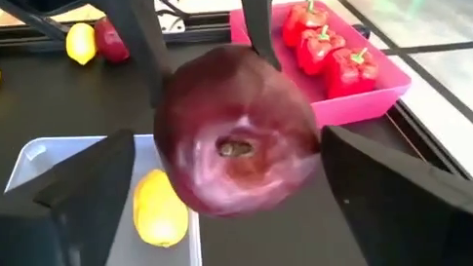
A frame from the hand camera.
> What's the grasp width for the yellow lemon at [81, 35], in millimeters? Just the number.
47
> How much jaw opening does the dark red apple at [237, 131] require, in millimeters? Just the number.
55
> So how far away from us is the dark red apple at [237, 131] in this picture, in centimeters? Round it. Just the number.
10
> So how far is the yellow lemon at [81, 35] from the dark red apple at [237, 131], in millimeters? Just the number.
497
